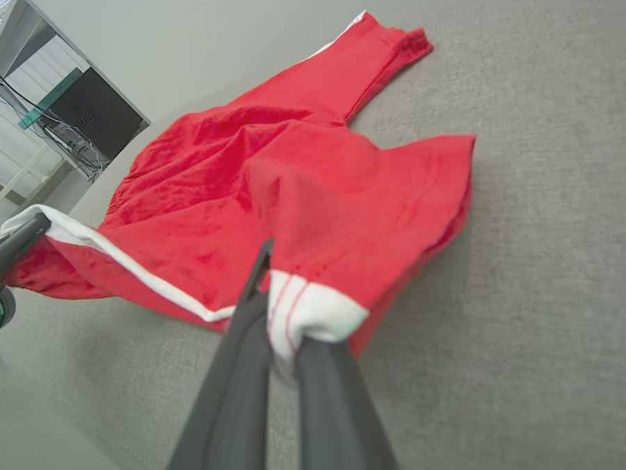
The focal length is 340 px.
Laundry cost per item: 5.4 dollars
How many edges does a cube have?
A cube has 12 edges.

What's the depth to the surface at (101, 353)? Report lengths in inches.
Approximately 10.4 inches

Estimate the distance from the camera to the surface at (40, 304). Report lengths in inches.
Approximately 15.3 inches

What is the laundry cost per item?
5.4 dollars

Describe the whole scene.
A dark two-fingered gripper is holding the white-trimmed edge of a red garment spread over a grey surface. Another dark tool at the left edge is at a different part of the white trim. In the upper left background there is a dark boxy object with a teal part and some loose cables.

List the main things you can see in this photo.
I can see a red garment with white trim, dark gripper fingers, part of another dark tool at the left, a grey surface, and a dark boxy object with cables in the background.

What depth would a depth sensor at the camera report for the surface at (157, 407)? Report lengths in inches.
Approximately 8.0 inches

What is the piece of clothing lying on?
The clothing is lying on a grey, fabric-like surface.

